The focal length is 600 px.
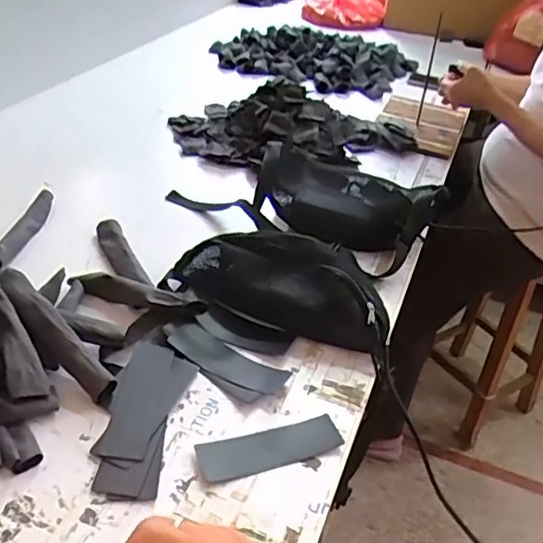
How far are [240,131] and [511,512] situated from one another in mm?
1139

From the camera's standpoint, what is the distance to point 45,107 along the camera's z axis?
1.161 meters

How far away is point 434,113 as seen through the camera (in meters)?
1.351

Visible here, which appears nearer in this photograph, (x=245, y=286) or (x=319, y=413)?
(x=319, y=413)

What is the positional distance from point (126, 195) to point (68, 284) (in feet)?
1.113

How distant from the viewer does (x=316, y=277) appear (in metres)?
0.738

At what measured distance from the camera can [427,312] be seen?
1422 mm

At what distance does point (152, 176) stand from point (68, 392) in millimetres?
552

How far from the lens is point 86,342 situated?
66.9cm

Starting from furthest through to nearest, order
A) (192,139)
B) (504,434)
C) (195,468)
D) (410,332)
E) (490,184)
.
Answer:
(504,434), (410,332), (490,184), (192,139), (195,468)

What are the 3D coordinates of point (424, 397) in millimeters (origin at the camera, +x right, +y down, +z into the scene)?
(437, 359, 1704)

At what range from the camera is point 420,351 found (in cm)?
150.2

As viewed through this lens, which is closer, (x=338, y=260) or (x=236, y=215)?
(x=338, y=260)

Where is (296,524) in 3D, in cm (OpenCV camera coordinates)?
(2.3, 23.3, 54.9)

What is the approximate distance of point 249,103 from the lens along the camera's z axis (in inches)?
45.65

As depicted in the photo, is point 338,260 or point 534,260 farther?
point 534,260

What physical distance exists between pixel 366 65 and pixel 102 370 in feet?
3.693

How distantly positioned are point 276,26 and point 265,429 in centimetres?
133.5

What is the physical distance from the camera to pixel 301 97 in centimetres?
116.0

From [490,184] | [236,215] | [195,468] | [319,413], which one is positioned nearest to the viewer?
[195,468]

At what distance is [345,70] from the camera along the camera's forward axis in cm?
146.6

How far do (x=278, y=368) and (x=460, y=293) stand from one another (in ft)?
2.614

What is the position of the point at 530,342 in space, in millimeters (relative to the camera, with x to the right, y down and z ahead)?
(878, 239, 2025)
